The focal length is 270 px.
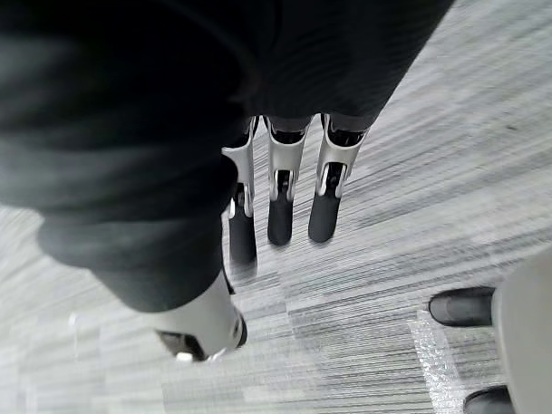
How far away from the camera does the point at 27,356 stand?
1190mm

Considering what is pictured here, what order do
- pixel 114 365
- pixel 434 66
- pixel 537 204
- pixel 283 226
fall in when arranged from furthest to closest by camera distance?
pixel 114 365, pixel 434 66, pixel 537 204, pixel 283 226

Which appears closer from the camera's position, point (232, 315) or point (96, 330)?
point (232, 315)

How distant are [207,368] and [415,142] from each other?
75.4cm

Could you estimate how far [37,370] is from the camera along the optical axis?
1.132 m

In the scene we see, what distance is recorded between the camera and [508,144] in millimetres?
479

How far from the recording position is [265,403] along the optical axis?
0.632 meters

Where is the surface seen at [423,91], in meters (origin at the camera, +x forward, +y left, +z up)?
(0.554, -0.288, 0.225)

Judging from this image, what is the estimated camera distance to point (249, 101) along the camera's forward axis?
0.203 ft

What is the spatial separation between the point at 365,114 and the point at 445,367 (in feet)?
1.930

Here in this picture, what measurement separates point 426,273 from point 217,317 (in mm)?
565

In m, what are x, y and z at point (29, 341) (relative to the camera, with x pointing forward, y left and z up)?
(1.201, 1.178, -0.645)

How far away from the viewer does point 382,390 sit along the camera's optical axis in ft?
1.764

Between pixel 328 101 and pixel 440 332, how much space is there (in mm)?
584

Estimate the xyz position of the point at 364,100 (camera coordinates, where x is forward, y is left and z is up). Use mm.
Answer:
(88, -28, 33)

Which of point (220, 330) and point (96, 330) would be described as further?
point (96, 330)

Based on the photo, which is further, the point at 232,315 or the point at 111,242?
the point at 232,315

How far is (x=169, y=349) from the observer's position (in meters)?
0.071

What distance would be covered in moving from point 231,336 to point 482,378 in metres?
0.605

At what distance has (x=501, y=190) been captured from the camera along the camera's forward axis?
1.553 feet

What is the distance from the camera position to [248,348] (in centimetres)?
67.7

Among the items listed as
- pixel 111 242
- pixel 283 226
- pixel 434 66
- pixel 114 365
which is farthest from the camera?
pixel 114 365

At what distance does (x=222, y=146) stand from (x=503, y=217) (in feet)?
1.865
